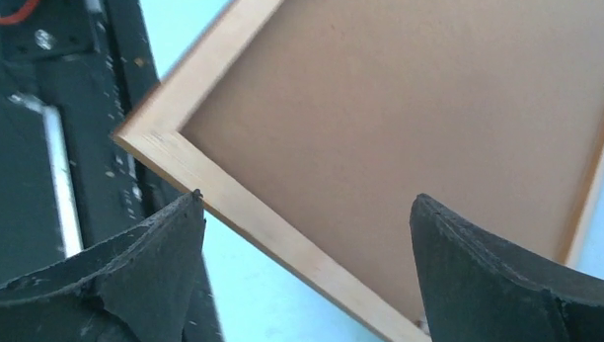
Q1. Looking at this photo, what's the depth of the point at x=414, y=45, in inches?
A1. 9.8 inches

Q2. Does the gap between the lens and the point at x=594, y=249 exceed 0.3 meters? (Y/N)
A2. Y

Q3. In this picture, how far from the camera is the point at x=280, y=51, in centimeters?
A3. 19.9 centimeters

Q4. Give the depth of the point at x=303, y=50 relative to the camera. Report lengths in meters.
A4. 0.206 meters

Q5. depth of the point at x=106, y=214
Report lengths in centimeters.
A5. 32.9 centimeters

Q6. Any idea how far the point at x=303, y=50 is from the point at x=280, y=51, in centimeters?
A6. 1.3 centimeters

